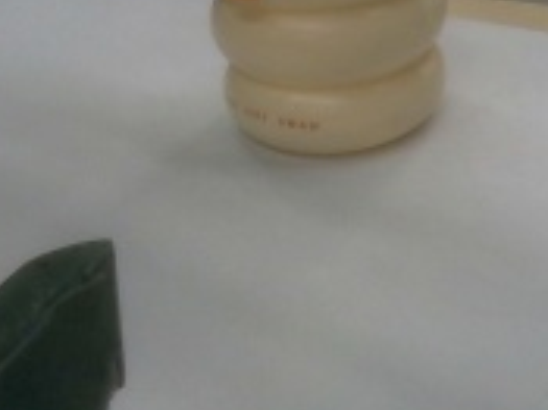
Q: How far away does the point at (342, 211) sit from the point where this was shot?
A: Depth: 26.8 cm.
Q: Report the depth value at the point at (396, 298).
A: The point at (396, 298) sits about 22.4 cm away.
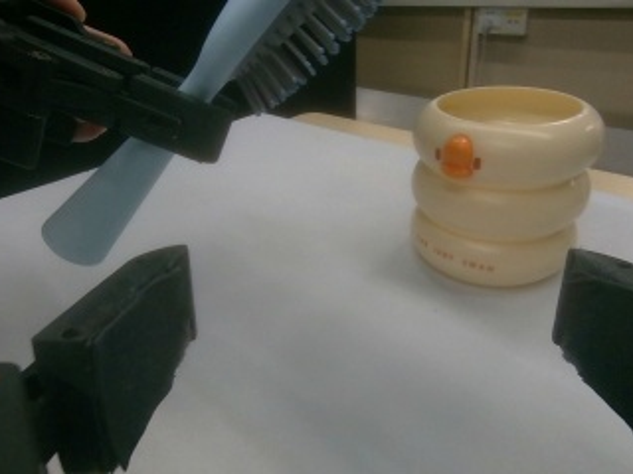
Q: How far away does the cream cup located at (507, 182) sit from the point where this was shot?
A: Depth: 21.6 cm.
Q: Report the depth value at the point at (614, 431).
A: The point at (614, 431) sits about 17.5 cm away.
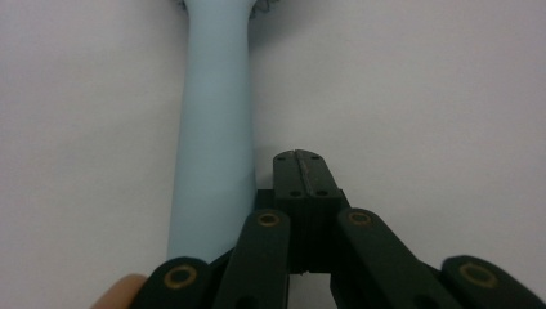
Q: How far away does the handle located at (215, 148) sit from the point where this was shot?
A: Depth: 7.9 cm.
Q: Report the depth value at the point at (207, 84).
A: The point at (207, 84) sits about 8.2 cm away.
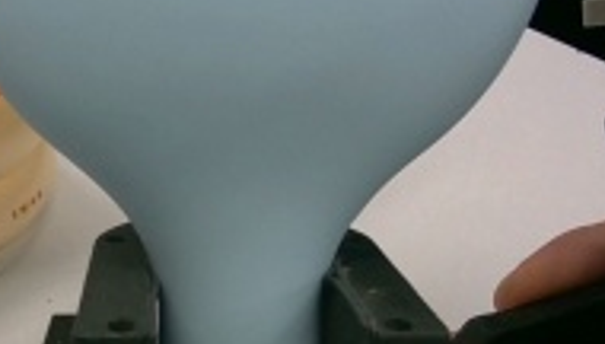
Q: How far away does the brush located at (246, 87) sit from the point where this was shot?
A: Depth: 7.8 cm.
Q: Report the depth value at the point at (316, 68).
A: The point at (316, 68) sits about 8.0 cm away.
